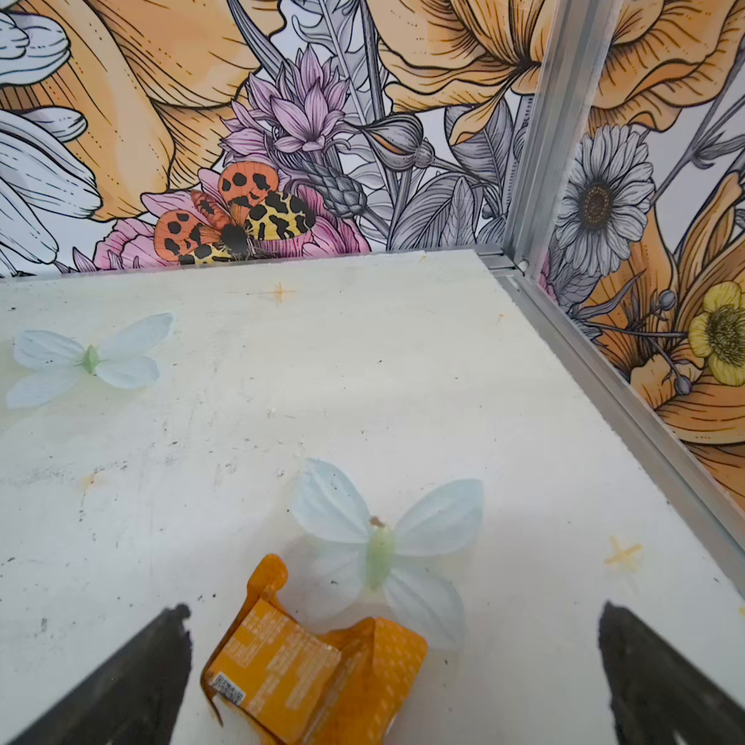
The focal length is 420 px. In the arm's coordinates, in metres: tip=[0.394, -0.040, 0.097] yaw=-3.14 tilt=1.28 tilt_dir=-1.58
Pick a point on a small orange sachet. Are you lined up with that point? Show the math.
Small orange sachet: at (315, 689)
Where the gripper would land, going straight down: (380, 714)
Gap right in the picture ≈ -0.024 m
Gap up in the picture ≈ 0.009 m
Picture right, in the arm's axes = (cos(yaw), sin(yaw)) = (cos(-3.14), sin(-3.14)) = (-1.000, -0.002)
Picture up, in the arm's axes = (-sin(yaw), cos(yaw)) = (0.002, -1.000)
Move = gap right × picture right + gap up × picture up = -0.024 × (-1.000, -0.002) + 0.009 × (0.002, -1.000) = (0.024, -0.009) m
Target = tip + move = (0.394, -0.040) + (0.024, -0.009) = (0.418, -0.049) m
Distance to move = √(0.024² + (-0.009)²) = 0.026 m
Lined up (within 0.02 m)? 0.026 ≥ 0.02, so no
